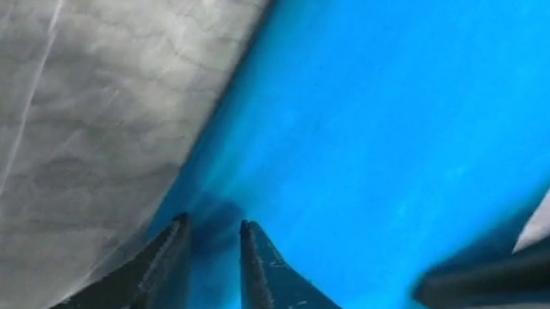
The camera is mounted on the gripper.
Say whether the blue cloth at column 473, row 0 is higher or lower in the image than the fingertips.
higher
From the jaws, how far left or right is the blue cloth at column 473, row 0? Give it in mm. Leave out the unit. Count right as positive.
+80
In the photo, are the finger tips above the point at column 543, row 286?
yes
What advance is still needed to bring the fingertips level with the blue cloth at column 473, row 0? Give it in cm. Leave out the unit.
6.5
